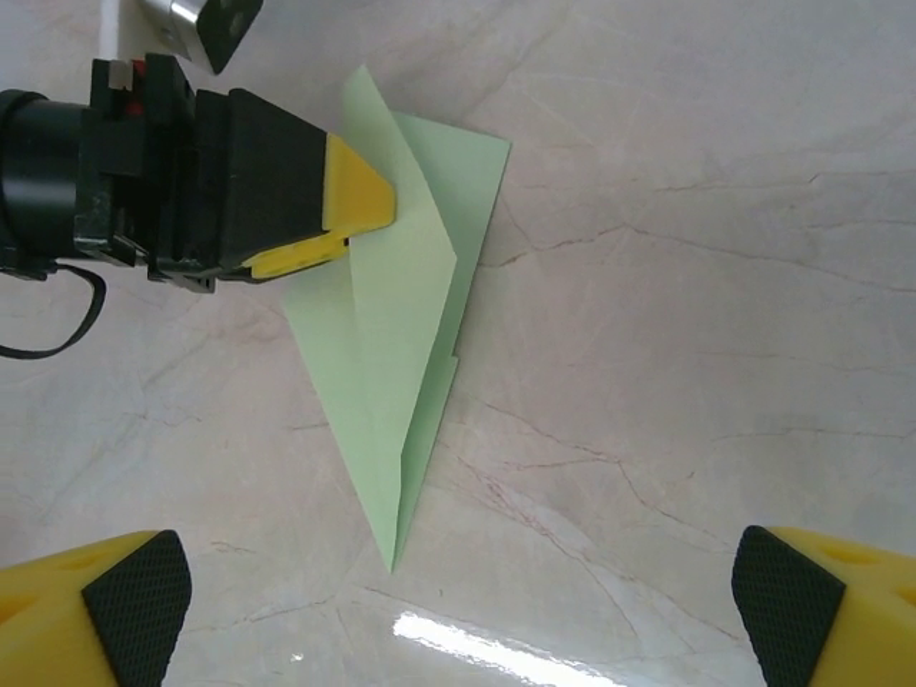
forward gap from the gripper tips along the gripper's axis to the plane at x=394, y=358 = 150 mm.
side offset from the fingertips to the plane at x=394, y=358 = 27 mm to the left.
